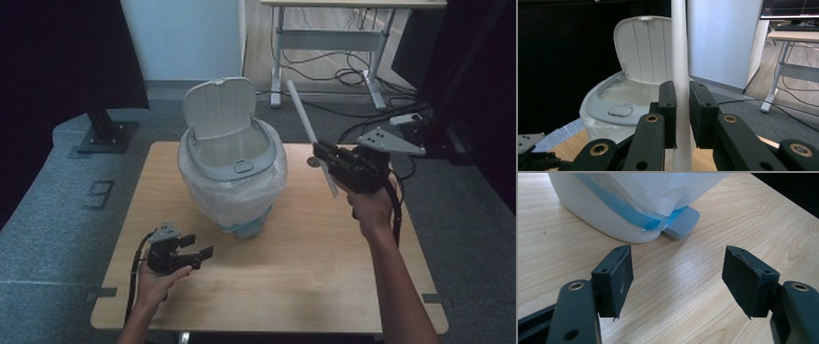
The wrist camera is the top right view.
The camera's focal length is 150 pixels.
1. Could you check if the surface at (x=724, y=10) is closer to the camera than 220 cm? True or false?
true
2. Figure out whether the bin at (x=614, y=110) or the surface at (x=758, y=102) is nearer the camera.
the bin at (x=614, y=110)
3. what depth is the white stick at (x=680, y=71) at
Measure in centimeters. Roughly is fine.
10 cm
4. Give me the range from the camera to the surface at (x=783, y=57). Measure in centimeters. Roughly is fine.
149 cm
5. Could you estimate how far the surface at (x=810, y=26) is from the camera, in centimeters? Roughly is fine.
127 cm
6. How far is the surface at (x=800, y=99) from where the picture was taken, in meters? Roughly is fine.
1.63 m
